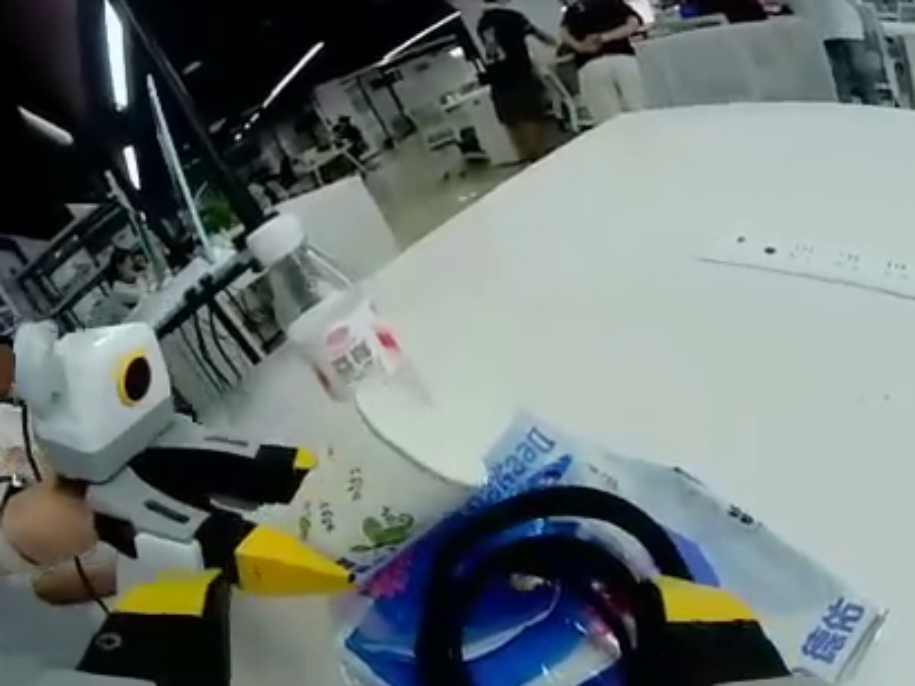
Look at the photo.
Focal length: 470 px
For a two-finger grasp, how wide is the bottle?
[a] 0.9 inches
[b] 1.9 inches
[b] 1.9 inches

